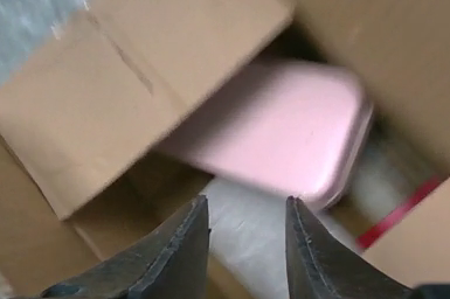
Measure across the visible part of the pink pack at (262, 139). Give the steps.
True size ≈ 7.0 cm
Edges: (248, 183), (289, 60)
Apparent size = √((289 − 248)² + (183 − 60)²) = 130 px
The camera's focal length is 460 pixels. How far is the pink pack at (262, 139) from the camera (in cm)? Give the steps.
Distance from the camera = focal length × true size / apparent size = 460 × 7.0 / 130 = 24.8 cm
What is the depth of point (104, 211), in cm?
26.7
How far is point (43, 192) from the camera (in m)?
0.231
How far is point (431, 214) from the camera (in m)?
0.210
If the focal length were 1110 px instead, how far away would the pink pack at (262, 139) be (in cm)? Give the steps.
Distance from the camera = focal length × true size / apparent size = 1110 × 7.0 / 130 = 59.8 cm
